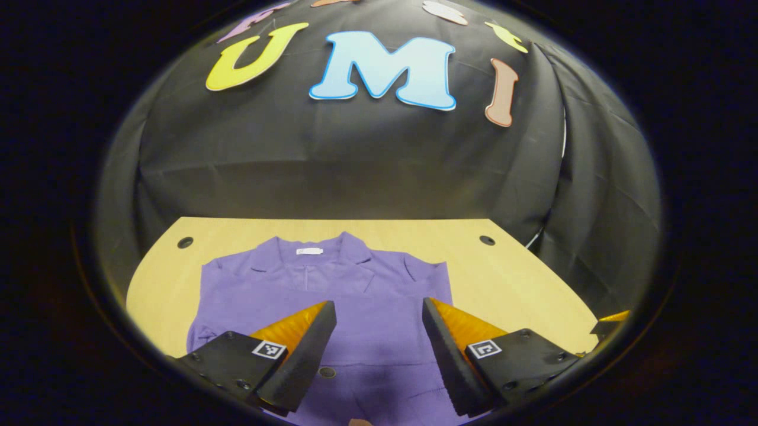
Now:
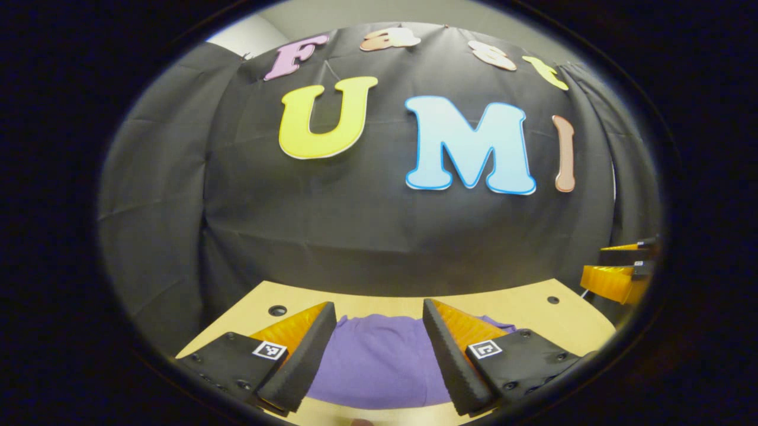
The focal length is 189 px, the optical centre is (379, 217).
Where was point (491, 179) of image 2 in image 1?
[401, 91]
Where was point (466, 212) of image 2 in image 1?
[371, 122]
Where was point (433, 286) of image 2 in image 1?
[340, 205]
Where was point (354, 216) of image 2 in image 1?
[257, 133]
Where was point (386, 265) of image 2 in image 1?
[287, 183]
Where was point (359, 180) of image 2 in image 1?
[266, 98]
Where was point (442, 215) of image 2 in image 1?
[342, 124]
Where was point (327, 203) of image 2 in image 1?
[234, 124]
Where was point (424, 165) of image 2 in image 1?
[330, 79]
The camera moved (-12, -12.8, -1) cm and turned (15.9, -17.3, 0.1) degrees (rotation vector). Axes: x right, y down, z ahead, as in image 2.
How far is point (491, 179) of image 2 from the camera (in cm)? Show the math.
In image 1: (401, 91)
Lens distortion: too large to triangulate
Depth by eye ≈ 43.2 cm
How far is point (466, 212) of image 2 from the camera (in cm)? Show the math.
In image 1: (371, 122)
Lens distortion: too large to triangulate
Depth by eye ≈ 47.0 cm
